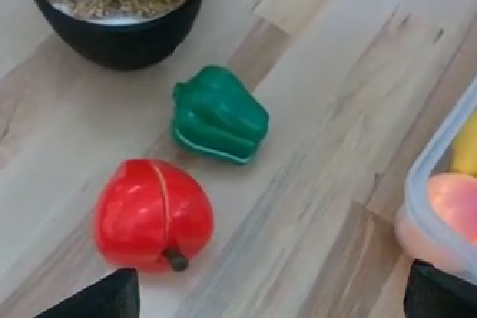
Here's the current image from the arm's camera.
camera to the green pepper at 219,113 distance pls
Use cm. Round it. approx. 25 centimeters
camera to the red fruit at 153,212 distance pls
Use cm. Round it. approx. 22 centimeters
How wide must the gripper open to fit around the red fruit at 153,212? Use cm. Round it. approx. 6 centimeters
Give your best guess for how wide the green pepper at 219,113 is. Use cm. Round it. approx. 6 centimeters
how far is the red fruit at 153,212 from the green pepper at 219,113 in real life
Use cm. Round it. approx. 7 centimeters
